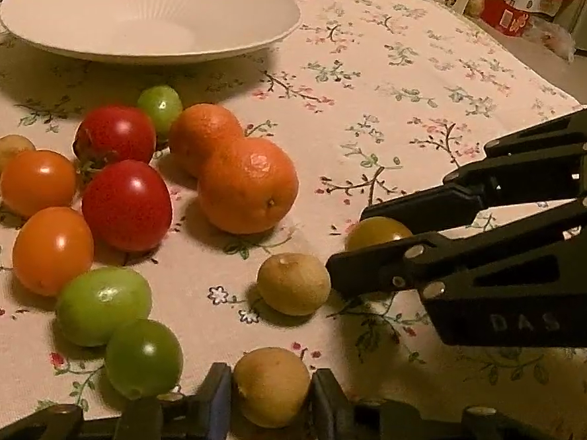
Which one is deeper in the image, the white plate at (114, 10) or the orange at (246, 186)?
The white plate
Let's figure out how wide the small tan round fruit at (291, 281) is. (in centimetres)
Approx. 2.8 centimetres
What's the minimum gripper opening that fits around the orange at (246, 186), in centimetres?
Approx. 4.3 centimetres
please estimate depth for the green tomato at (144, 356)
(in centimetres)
Approx. 14.8 centimetres
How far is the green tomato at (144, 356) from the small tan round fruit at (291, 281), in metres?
Approx. 0.062 metres
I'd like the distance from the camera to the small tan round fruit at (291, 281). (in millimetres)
Approx. 182 millimetres
